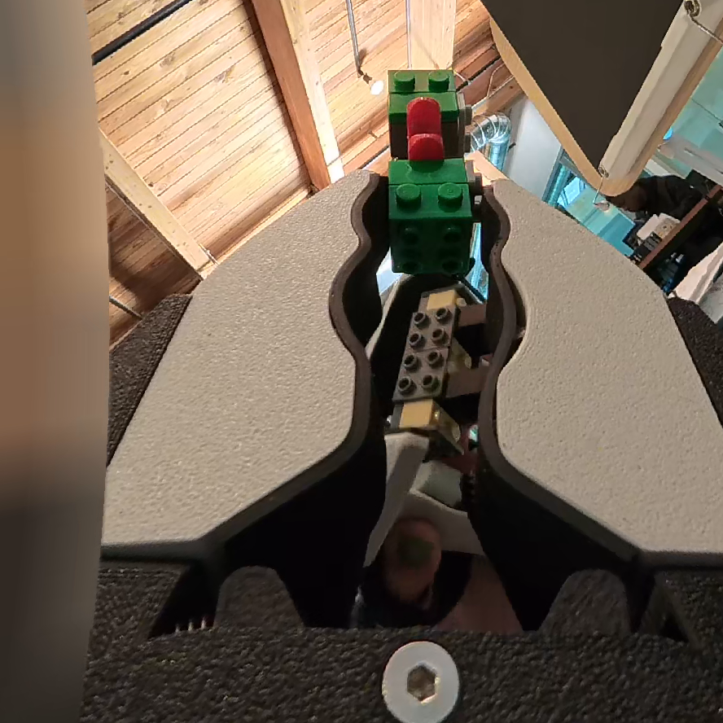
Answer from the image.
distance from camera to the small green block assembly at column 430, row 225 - 12 cm.
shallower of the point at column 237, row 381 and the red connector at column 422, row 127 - The point at column 237, row 381.
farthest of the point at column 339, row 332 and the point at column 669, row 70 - The point at column 669, row 70.
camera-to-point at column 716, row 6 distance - 32 cm.
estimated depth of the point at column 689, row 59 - 36 cm.
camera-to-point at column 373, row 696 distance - 6 cm.
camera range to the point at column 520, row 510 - 7 cm.
